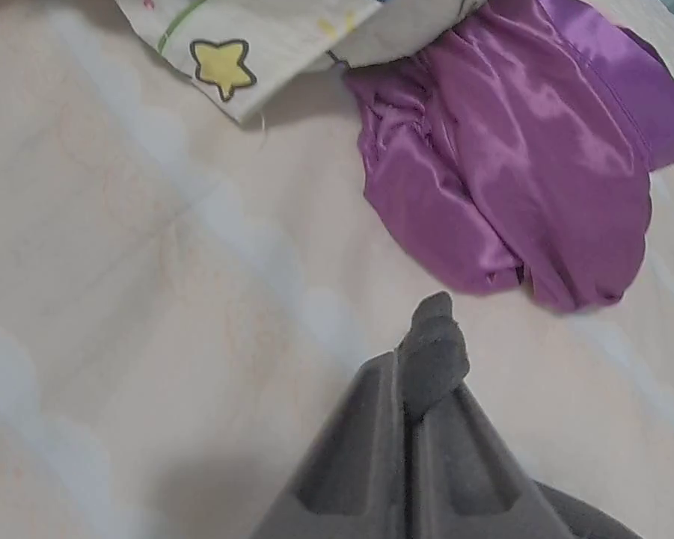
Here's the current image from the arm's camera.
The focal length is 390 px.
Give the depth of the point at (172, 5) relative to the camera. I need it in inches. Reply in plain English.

The camera sees the point at (172, 5) at a depth of 4.0 in.

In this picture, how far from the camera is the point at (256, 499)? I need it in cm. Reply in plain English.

From where the picture was taken, the point at (256, 499) is about 10.2 cm away.

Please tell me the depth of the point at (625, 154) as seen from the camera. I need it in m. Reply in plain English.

The z-distance from the camera to the point at (625, 154) is 0.110 m.

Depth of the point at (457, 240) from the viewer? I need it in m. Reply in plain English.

The point at (457, 240) sits 0.126 m from the camera.

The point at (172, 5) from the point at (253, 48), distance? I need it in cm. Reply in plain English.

A string stretched from the point at (172, 5) to the point at (253, 48) would measure 3.1 cm.

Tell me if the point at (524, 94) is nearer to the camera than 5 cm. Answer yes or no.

No

